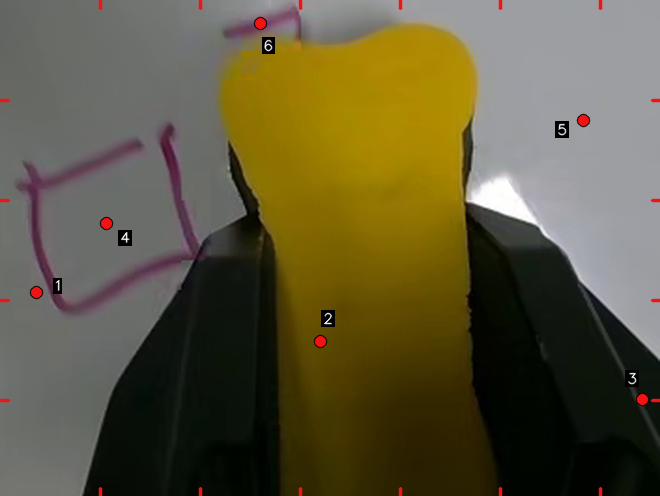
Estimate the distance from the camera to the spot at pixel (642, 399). roughly 6.8 centimeters
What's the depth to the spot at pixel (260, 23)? roughly 11.2 centimeters
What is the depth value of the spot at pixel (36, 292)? roughly 11.6 centimeters
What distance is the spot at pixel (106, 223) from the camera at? roughly 11.6 centimeters
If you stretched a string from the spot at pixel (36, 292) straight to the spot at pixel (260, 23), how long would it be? roughly 5.6 centimeters
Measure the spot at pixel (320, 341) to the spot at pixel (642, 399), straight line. roughly 3.3 centimeters
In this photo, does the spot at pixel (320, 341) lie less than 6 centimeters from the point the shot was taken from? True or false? false
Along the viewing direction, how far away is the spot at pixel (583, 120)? roughly 11.6 centimeters
